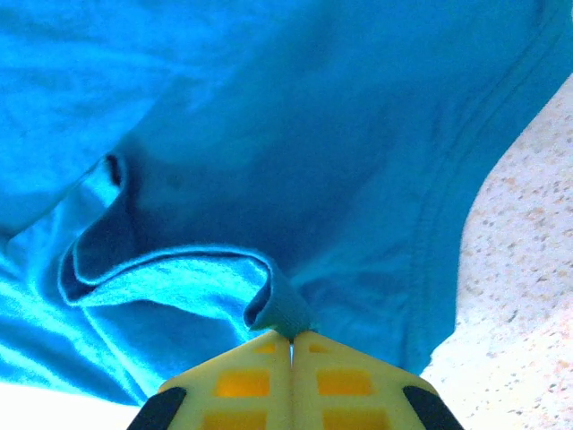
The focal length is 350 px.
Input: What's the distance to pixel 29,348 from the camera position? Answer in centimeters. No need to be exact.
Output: 18 centimetres
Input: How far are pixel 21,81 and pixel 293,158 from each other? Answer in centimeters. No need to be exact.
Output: 12 centimetres
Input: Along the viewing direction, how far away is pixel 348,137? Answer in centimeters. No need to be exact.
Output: 16 centimetres
